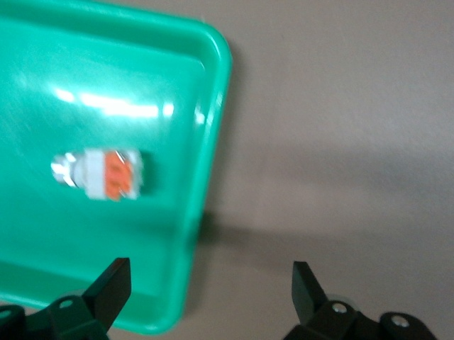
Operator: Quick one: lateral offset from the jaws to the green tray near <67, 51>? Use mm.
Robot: left 121
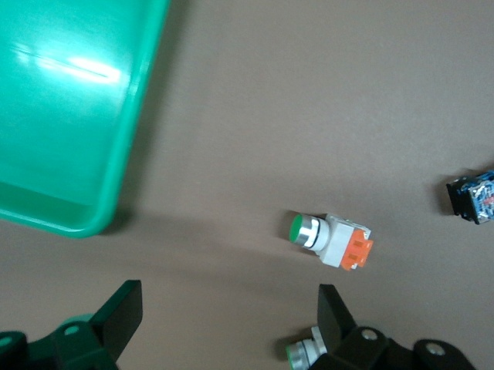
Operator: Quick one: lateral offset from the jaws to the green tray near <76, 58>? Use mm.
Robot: left 125
